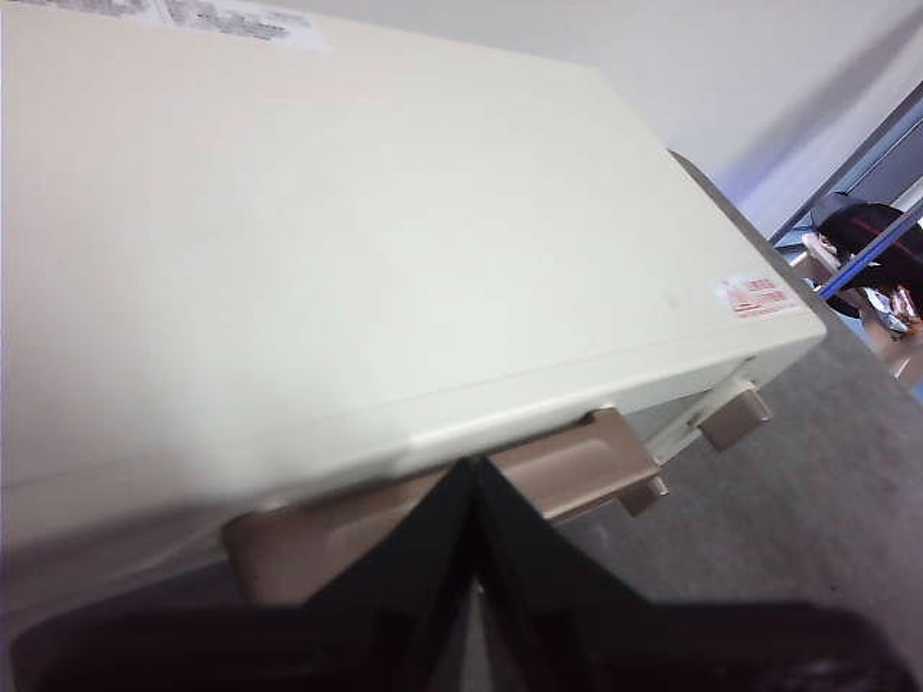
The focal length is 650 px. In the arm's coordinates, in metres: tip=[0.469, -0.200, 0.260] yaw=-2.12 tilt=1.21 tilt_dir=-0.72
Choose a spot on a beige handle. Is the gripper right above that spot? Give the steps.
Beige handle: pixel (563, 467)
Where the gripper would land: (418, 580)
Offset right in the image ≈ 0.048 m
Offset up in the image ≈ 0.050 m
Image right, in the arm's axes = (cos(yaw), sin(yaw)) = (cos(-2.12), sin(-2.12)) = (-0.522, -0.853)
Image up, in the arm's axes = (-sin(yaw), cos(yaw)) = (0.853, -0.522)
Move = offset right × image right + offset up × image up = 0.048 × (-0.522, -0.853) + 0.050 × (0.853, -0.522) = (0.018, -0.067) m
Goal = tip + move = (0.469, -0.200) + (0.018, -0.067) = (0.487, -0.267) m
Distance to move = √(0.018² + (-0.067)²) = 0.069 m
Lined up (within 0.02 m)? 0.069 ≥ 0.02, so no
